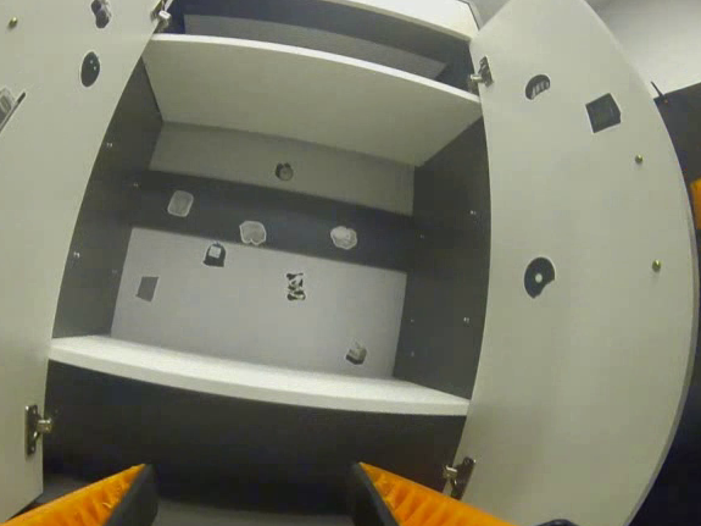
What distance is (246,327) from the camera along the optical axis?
0.611 meters

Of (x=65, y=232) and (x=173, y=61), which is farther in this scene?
(x=173, y=61)

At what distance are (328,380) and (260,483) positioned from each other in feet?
0.778

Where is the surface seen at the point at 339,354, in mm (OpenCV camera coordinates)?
(-15, 177, 652)

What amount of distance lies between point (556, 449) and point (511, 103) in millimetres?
440

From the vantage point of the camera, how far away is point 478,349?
44.5cm

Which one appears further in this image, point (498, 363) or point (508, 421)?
point (498, 363)

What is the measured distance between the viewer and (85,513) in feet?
0.251

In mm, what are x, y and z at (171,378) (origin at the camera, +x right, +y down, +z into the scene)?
(-169, 128, 331)

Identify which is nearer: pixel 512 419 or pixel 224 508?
pixel 512 419

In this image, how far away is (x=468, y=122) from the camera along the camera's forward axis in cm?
56.0

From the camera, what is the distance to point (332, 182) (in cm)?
69.0

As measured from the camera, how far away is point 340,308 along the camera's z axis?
2.171 feet

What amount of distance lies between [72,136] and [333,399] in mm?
389

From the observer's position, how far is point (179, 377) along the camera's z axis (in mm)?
333

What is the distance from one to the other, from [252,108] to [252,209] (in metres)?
0.196

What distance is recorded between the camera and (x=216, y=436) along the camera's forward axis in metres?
0.544
